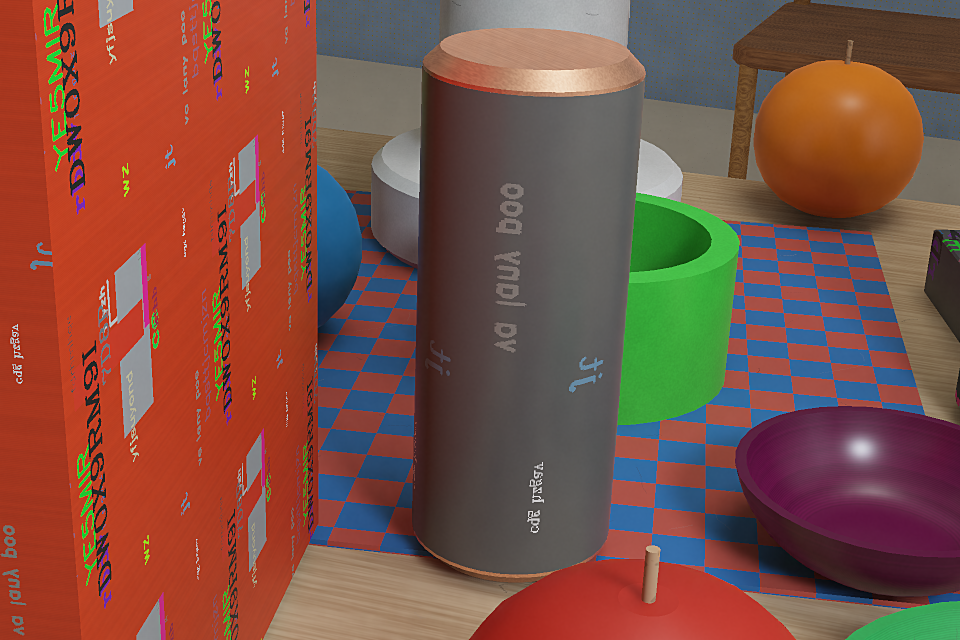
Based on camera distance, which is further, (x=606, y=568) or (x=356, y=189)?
(x=356, y=189)

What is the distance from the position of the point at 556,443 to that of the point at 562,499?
16 millimetres

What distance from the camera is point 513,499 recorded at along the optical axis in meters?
0.375

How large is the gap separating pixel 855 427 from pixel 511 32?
15.5 cm

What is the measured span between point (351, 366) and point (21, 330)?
28.9 centimetres

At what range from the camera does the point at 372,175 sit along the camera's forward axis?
2.015 ft

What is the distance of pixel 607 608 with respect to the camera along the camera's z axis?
0.860 ft

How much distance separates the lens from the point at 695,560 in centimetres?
40.3

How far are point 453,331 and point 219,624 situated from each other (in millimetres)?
90

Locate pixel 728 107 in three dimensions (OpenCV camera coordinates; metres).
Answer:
(0.608, -0.520, 3.697)

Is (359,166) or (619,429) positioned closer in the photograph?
(619,429)

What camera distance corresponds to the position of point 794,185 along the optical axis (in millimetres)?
651

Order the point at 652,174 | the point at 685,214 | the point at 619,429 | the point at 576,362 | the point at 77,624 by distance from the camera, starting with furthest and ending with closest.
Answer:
the point at 652,174
the point at 685,214
the point at 619,429
the point at 576,362
the point at 77,624

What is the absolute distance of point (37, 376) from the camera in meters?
0.224

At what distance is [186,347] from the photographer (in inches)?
11.09

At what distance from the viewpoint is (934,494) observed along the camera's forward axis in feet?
1.390

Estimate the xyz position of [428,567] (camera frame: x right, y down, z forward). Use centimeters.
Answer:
(-1.4, 6.5, 39.8)
